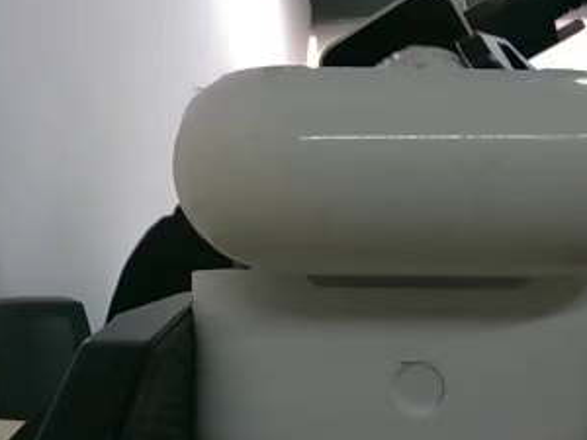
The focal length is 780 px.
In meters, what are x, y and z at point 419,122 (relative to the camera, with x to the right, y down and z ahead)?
(0.012, -0.009, 0.075)

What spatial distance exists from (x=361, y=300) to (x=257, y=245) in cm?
1.4

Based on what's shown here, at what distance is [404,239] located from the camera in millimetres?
76

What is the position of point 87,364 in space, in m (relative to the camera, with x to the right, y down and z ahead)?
(-0.020, 0.014, 0.076)

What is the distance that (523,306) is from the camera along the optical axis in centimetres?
8.3

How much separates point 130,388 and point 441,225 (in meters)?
0.033

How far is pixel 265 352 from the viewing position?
0.086 metres

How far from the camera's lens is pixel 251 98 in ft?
0.259

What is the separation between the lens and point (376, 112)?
0.076 meters

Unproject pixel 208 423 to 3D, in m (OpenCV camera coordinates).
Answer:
(-0.010, 0.023, 0.088)

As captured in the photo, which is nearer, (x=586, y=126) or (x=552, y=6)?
(x=586, y=126)

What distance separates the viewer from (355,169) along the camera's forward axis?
0.075 meters

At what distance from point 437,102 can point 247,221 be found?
2.2 cm

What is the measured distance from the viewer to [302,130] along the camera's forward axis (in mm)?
76

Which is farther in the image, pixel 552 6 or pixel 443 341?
pixel 552 6

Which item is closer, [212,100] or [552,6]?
[212,100]

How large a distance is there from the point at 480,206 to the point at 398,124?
0.037ft

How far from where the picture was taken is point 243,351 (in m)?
0.086

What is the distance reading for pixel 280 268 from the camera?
8.3cm
